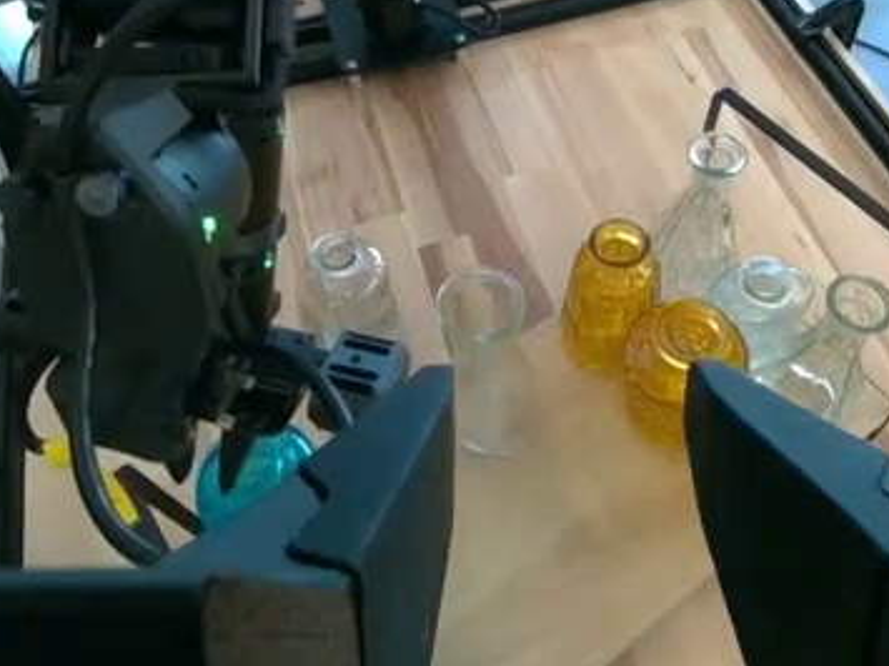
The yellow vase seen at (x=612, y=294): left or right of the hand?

Right

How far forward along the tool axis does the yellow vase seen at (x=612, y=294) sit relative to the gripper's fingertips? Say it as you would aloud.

Three hundred fifty-seven millimetres

